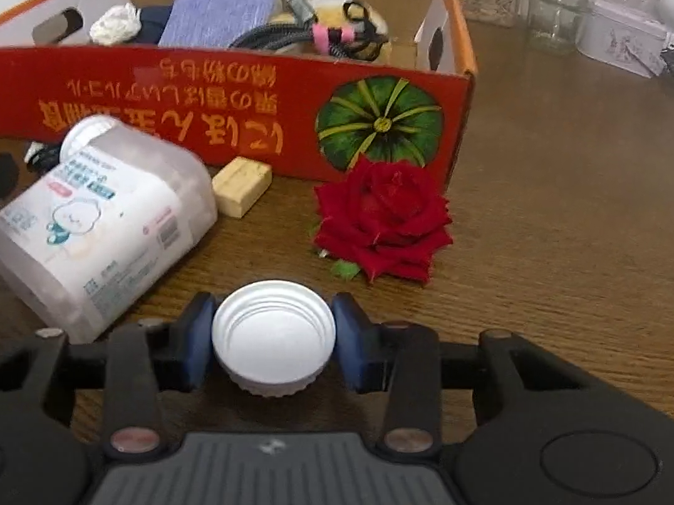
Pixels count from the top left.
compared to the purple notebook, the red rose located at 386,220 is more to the right in this shot.
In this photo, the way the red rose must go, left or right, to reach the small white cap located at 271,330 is left.
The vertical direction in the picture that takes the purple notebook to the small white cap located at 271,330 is down.
